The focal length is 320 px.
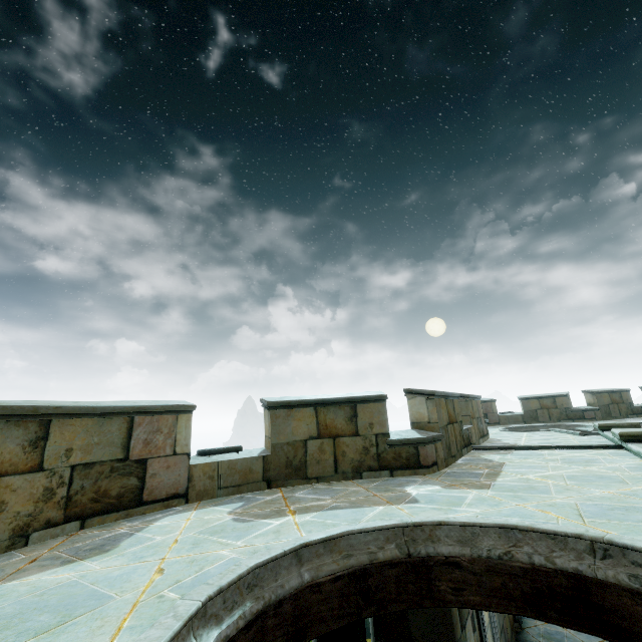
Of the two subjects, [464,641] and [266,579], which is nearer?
[266,579]

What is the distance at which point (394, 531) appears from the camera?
310 cm

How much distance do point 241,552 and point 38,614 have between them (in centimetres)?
136

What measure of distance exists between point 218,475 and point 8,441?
2.66m

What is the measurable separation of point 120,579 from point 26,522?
184 centimetres

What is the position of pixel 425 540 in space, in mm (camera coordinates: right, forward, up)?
(998, 3055, -2086)

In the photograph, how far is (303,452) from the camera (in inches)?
224

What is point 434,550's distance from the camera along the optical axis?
296 centimetres

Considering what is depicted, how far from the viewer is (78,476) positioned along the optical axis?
12.8ft

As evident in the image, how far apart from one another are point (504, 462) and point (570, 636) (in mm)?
5805

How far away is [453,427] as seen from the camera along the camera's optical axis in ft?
24.2

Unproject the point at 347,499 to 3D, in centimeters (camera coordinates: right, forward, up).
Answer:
(36, 441, -244)

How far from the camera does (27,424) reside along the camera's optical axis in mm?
3568

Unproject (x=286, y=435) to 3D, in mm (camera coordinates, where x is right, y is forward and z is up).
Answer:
(-615, 5707, -2042)

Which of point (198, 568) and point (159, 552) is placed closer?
point (198, 568)

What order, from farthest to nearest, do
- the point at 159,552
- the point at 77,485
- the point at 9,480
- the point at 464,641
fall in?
the point at 464,641 > the point at 77,485 > the point at 9,480 > the point at 159,552

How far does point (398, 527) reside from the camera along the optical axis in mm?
3111

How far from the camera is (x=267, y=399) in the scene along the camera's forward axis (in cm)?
598

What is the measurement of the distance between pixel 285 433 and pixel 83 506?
2.90 metres

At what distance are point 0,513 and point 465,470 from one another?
21.1 ft

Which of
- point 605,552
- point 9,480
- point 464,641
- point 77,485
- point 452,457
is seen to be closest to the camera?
point 605,552

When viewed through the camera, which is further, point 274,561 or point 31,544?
point 31,544

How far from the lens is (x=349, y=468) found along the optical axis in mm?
5727
